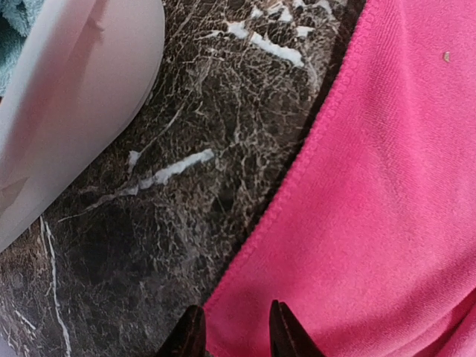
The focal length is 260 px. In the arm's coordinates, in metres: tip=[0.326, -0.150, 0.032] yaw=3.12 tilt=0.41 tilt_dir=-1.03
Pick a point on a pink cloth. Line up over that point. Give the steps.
Pink cloth: pixel (362, 242)
Going straight down, the gripper lands at: (246, 293)
Offset right in the picture ~ 0.049 m
Offset up in the picture ~ 0.027 m
Picture right, in the arm's axes = (cos(yaw), sin(yaw)) = (cos(3.12), sin(3.12)) = (-1.000, 0.022)
Picture up, in the arm's axes = (-sin(yaw), cos(yaw)) = (-0.022, -1.000)
Move = offset right * picture right + offset up * picture up = 0.049 * (-1.000, 0.022) + 0.027 * (-0.022, -1.000) = (-0.050, -0.026) m
Goal = tip + move = (0.326, -0.150) + (-0.050, -0.026) = (0.276, -0.176) m
Distance to move = sqrt((-0.050)**2 + (-0.026)**2) = 0.056 m
Already lined up (within 0.02 m)? 0.056 >= 0.02, so no
